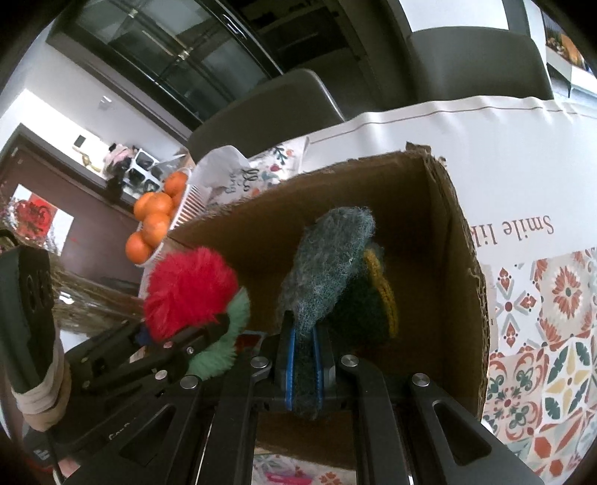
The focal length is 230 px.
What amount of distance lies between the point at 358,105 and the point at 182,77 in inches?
48.46

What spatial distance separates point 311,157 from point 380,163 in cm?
28.2

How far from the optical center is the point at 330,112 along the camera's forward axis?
1.170 ft

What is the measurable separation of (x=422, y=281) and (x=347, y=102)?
1.78 m

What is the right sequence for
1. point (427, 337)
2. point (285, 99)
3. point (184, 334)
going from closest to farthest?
point (184, 334)
point (427, 337)
point (285, 99)

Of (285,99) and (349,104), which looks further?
(349,104)

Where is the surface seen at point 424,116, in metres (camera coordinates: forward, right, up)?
(0.280, 0.197, 0.227)

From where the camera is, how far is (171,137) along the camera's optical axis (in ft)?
4.19

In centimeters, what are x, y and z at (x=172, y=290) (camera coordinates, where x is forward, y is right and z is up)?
(12.1, -7.7, -2.0)

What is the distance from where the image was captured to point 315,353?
8.5cm

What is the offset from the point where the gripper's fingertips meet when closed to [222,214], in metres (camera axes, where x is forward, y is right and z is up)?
(0.035, -0.061, 0.069)

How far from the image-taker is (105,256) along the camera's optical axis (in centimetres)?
133.5

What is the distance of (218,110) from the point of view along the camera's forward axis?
4.003 ft

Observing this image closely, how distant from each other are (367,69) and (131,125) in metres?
1.62

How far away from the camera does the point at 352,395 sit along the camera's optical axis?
0.07 meters

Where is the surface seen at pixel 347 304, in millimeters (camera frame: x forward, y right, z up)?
(118, 24, -25)

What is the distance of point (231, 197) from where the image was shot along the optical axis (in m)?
0.34

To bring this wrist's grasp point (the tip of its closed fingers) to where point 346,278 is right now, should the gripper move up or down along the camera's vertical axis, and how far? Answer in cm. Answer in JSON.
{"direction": "up", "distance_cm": 2.6}

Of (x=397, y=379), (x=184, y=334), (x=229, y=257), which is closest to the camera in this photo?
(x=397, y=379)

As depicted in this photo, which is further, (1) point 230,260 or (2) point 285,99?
(2) point 285,99

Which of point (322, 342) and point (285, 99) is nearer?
point (322, 342)

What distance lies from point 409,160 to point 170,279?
15.3 cm

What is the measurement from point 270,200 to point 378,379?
0.12 meters

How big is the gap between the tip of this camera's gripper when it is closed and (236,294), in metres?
0.05

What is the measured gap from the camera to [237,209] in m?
0.16

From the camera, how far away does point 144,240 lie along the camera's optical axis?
39.4 centimetres

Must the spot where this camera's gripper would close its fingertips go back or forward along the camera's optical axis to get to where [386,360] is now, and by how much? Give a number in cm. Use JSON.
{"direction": "forward", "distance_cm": 4.3}
